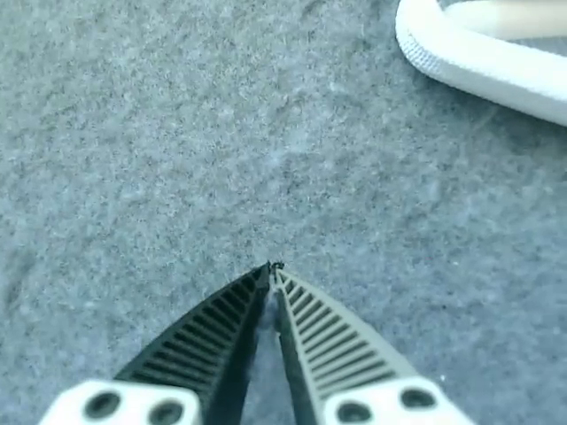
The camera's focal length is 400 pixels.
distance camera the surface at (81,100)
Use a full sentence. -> The depth at the surface at (81,100) is 175 mm.
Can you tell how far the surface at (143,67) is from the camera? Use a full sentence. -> The surface at (143,67) appears at a camera distance of 167 mm.
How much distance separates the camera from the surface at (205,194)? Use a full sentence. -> The depth at the surface at (205,194) is 153 mm.
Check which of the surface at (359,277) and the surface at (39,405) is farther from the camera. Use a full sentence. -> Between the surface at (359,277) and the surface at (39,405), the one lying at greater depth is the surface at (39,405).
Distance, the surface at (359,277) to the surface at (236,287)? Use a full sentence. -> The straight-line distance between the surface at (359,277) and the surface at (236,287) is 41 mm.
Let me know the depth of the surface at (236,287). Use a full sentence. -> The camera sees the surface at (236,287) at a depth of 122 mm.
